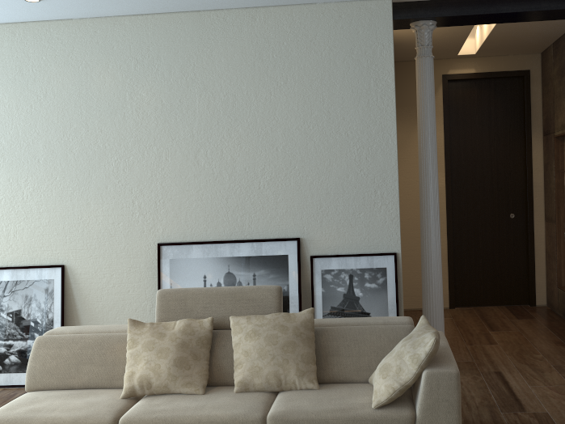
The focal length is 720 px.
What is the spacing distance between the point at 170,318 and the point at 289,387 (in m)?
0.90

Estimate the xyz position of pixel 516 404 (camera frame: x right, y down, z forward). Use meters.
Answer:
(1.60, 1.31, 4.76)

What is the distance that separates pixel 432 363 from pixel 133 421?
160cm

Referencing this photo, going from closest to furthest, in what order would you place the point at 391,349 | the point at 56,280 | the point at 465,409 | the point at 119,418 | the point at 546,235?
1. the point at 119,418
2. the point at 391,349
3. the point at 465,409
4. the point at 56,280
5. the point at 546,235

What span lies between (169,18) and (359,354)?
3268 mm

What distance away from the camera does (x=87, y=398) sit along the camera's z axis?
13.6 ft

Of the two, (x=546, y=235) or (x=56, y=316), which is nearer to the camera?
(x=56, y=316)

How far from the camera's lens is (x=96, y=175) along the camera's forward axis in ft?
19.9

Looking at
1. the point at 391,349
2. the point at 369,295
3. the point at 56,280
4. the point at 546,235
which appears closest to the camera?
the point at 391,349

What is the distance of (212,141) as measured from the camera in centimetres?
591

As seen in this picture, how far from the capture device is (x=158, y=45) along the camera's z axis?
5.95 m

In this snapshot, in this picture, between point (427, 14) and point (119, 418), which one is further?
point (427, 14)

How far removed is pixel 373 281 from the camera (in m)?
5.72

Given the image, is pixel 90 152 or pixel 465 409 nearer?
pixel 465 409

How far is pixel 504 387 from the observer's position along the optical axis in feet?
16.9

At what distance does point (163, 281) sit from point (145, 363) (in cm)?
183

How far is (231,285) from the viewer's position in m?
5.86

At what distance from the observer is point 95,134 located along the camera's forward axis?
6050 mm

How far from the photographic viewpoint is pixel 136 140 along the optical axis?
6002 mm

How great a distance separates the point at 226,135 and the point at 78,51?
1401mm

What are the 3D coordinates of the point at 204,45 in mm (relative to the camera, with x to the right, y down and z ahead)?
(-628, -1338, 5896)

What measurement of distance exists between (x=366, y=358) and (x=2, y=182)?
12.0 feet

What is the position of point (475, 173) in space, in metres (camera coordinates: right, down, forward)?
(2.33, -0.46, 8.55)
